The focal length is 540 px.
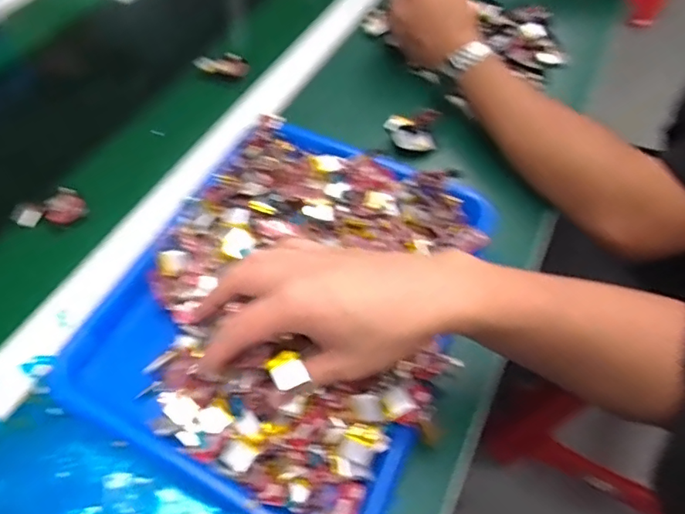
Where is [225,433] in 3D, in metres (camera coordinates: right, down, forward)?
(-0.081, 0.120, 0.359)

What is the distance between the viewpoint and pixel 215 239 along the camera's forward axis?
17.06 inches

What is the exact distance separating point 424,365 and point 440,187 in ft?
0.598

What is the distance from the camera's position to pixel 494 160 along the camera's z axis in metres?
0.570

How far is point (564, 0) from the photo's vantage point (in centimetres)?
84.7

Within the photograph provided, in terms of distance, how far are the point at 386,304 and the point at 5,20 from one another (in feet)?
2.286

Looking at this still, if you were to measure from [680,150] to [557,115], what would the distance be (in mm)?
133

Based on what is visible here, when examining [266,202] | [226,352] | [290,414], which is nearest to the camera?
[226,352]

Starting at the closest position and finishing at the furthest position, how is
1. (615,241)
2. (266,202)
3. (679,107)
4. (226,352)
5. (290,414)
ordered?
1. (226,352)
2. (290,414)
3. (266,202)
4. (615,241)
5. (679,107)

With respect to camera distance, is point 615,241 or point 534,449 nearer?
point 615,241

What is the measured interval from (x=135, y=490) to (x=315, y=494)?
11.9 centimetres

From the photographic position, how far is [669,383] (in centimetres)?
34.8

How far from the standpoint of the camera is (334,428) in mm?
366

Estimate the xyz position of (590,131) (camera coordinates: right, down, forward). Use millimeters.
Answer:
(208, -109, 502)

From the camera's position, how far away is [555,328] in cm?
34.1

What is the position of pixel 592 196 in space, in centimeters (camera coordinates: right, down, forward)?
(21.0, -5.3, 50.4)

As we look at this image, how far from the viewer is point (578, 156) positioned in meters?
0.504

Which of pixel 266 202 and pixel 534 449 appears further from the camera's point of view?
pixel 534 449

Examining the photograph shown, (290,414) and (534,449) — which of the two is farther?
(534,449)

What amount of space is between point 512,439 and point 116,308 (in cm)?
82.0

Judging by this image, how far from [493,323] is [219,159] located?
0.977 feet

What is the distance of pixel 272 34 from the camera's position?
50.09 inches

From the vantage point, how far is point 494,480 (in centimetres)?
103.3
